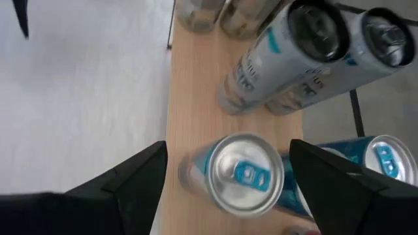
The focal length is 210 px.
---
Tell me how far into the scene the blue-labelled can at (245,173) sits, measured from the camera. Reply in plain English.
Close to 5.3 inches.
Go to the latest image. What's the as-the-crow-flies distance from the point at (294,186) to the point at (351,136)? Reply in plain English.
About 67.1 inches, straight-line.
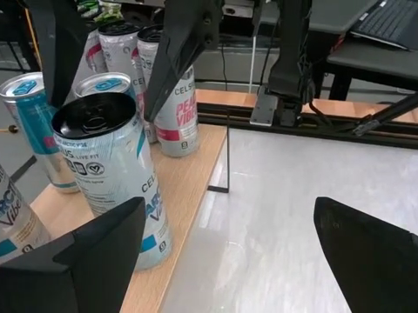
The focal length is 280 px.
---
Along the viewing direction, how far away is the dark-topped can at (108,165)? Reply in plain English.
Maybe 6.8 inches.
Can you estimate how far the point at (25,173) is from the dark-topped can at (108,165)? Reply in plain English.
About 79.8 inches, straight-line.
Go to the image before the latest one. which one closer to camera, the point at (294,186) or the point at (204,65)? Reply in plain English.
It looks like the point at (294,186) is nearer.
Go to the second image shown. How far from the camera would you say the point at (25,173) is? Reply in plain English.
Looks like 72.1 inches.
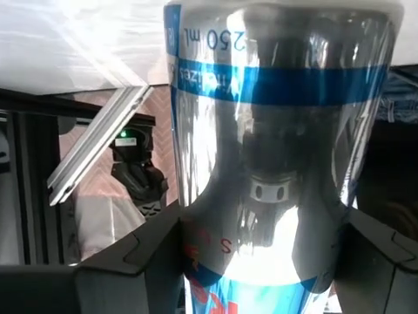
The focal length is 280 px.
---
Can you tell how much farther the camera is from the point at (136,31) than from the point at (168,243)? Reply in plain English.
2.2 inches farther.
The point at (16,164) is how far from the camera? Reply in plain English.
Estimated at 10.9 inches.
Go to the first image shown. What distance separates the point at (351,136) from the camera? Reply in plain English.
Around 60.2 inches.
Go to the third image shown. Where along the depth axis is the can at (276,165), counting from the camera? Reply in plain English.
The can at (276,165) sits about 2.4 inches away.
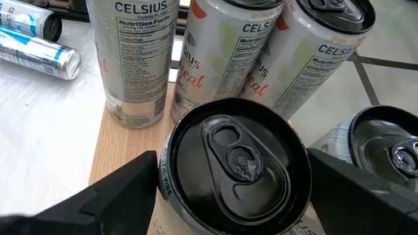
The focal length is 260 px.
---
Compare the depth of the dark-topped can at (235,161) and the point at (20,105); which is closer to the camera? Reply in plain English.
Pretty sure it's the dark-topped can at (235,161).
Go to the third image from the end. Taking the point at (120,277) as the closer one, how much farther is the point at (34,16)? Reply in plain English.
I'd say 3.6 inches.
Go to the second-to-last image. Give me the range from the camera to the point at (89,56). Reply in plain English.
I'd say 6.7 inches.
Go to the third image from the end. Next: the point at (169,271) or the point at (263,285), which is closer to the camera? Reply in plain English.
The point at (169,271), by the look of it.
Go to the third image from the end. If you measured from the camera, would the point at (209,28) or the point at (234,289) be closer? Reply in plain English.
Should be the point at (209,28).
